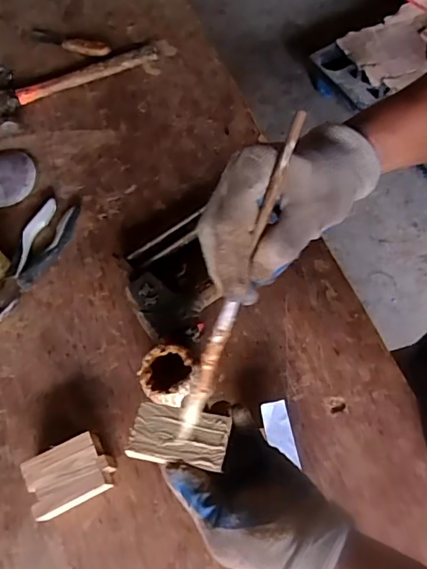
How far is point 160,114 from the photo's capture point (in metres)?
0.817

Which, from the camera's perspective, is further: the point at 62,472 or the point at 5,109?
the point at 5,109

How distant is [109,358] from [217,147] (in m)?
0.374

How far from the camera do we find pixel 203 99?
822mm

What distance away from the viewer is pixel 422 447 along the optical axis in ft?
1.920

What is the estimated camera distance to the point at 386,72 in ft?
5.260

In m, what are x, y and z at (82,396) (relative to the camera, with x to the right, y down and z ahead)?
(-0.166, 0.143, 0.643)

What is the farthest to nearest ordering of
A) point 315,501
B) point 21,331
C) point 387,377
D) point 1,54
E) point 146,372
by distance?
1. point 1,54
2. point 21,331
3. point 387,377
4. point 146,372
5. point 315,501

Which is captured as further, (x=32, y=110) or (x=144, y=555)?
(x=32, y=110)

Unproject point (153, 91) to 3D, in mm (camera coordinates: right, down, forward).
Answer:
(-101, -333, 845)

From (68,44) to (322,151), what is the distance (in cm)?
71.4

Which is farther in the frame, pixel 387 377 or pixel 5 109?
pixel 5 109

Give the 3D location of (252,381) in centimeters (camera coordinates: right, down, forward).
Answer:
(5.1, 12.5, 63.1)

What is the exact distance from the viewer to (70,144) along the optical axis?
80.9cm

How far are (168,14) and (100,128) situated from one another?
28.3 centimetres

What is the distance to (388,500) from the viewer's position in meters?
0.568

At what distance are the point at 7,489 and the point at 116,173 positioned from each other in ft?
1.514

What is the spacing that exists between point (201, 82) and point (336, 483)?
26.09 inches

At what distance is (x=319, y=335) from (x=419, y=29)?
1.507 metres

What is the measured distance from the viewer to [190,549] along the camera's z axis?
564mm

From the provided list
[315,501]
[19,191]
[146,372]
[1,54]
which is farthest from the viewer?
[1,54]

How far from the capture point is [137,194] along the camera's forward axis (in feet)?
2.505

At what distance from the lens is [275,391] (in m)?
0.627
